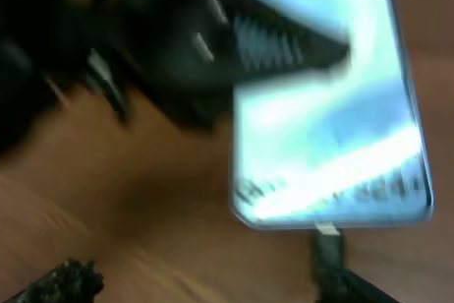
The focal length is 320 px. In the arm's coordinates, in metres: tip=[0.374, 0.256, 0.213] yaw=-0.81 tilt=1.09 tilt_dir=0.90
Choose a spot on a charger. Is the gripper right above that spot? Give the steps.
Charger: at (328, 246)
Spot straight below the gripper: below the picture
Offset right in the picture ≈ 0.040 m
Offset up in the picture ≈ 0.021 m
Picture right, in the arm's axes = (cos(yaw), sin(yaw)) = (cos(-0.81), sin(-0.81)) = (0.689, -0.724)
Picture up, in the arm's axes = (-sin(yaw), cos(yaw)) = (0.724, 0.689)
Move = offset right × picture right + offset up × picture up = 0.040 × (0.689, -0.724) + 0.021 × (0.724, 0.689) = (0.043, -0.014) m
Goal = tip + move = (0.374, 0.256) + (0.043, -0.014) = (0.417, 0.242) m
Length of the move = √(0.043² + (-0.014)²) = 0.045 m
Lined up (within 0.02 m)? 0.045 ≥ 0.02, so no
